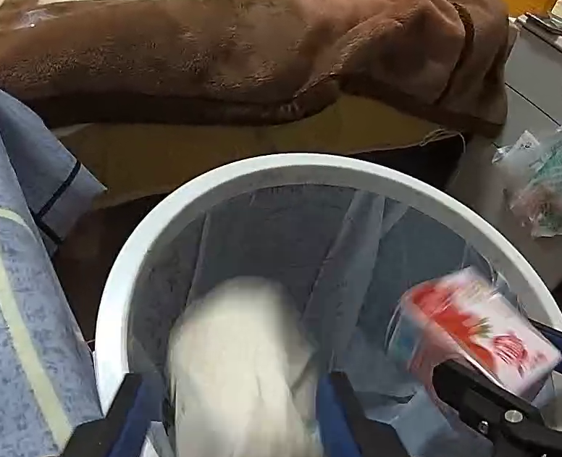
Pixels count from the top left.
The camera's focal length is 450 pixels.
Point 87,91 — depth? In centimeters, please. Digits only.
44.6
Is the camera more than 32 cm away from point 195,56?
Yes.
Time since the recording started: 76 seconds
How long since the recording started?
76 seconds
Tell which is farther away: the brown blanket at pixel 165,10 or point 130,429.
brown blanket at pixel 165,10
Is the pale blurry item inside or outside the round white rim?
Inside
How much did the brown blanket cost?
Can't tell from the photo.
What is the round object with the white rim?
It looks like a trash bin with a thin liner.
